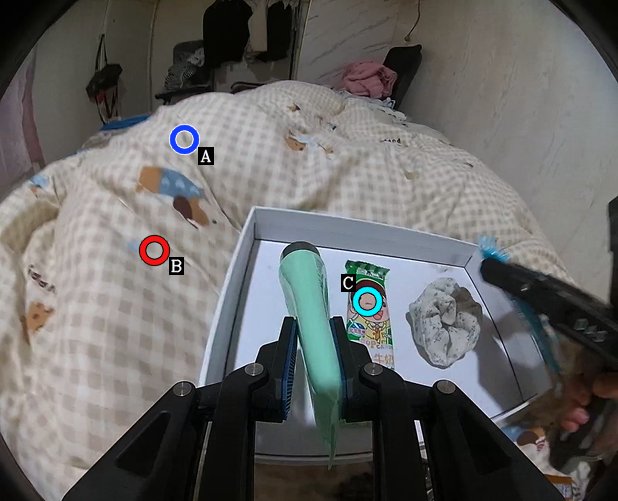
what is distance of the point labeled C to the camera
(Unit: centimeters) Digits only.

18.4

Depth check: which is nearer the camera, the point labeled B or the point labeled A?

point labeled B

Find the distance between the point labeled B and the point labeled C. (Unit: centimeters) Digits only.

16.5

